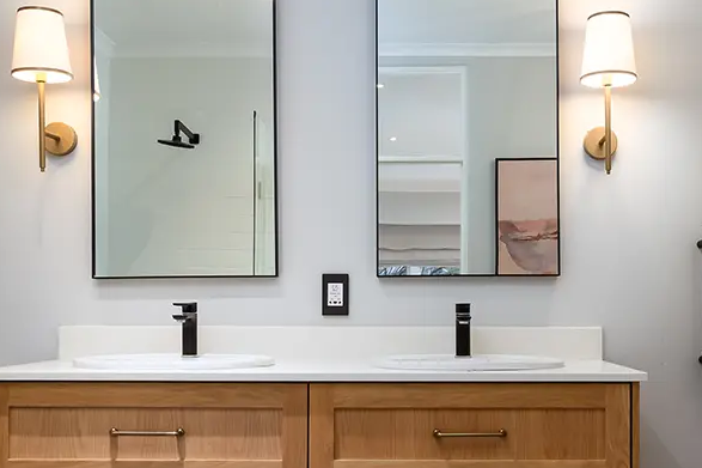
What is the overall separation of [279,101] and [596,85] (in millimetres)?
879

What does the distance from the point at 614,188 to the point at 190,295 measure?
1.22 m

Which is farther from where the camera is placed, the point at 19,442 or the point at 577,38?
the point at 577,38

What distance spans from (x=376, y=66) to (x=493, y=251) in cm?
61

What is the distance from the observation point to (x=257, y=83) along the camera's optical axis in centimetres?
233

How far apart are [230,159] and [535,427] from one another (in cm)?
113

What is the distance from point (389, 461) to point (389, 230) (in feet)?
2.42

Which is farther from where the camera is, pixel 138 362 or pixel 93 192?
pixel 93 192

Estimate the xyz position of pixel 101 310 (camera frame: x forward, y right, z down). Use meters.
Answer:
(2.32, -0.69, 0.22)

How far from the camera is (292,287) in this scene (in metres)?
2.29

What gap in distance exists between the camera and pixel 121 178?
2336mm

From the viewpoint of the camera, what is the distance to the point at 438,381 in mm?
1739

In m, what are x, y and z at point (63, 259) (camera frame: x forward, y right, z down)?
(2.34, -0.79, 0.07)

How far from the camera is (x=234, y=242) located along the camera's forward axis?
7.52 feet

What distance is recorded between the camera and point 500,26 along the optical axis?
7.46 ft

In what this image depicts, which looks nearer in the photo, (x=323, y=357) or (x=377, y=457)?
(x=377, y=457)

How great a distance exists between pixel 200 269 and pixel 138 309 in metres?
0.21

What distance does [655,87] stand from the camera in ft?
7.37

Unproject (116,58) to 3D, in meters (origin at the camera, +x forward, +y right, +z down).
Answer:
(2.37, -0.65, -0.48)

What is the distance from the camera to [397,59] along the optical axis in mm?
2303

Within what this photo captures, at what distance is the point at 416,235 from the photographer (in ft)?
7.42
